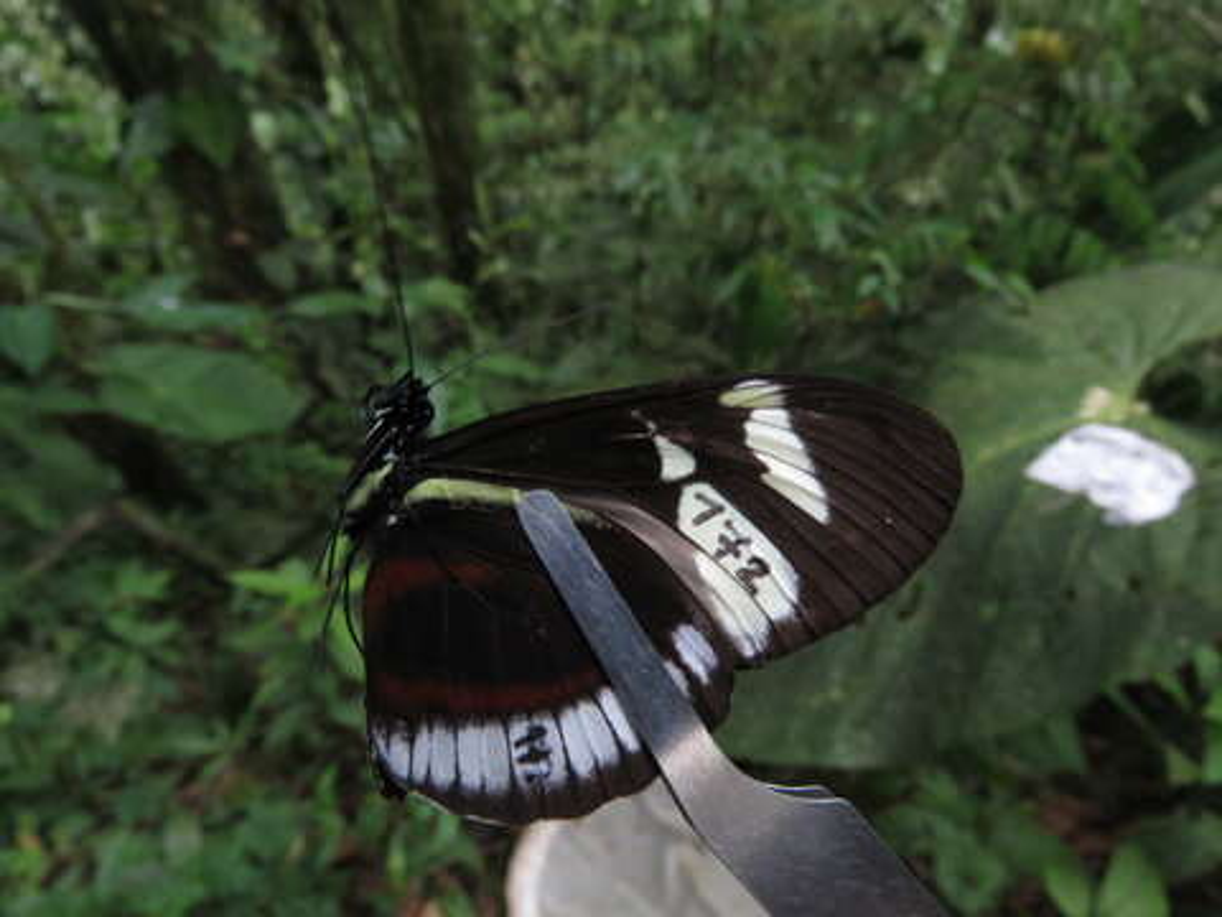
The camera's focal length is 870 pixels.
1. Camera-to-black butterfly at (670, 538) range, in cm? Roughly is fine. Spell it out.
Six centimetres.
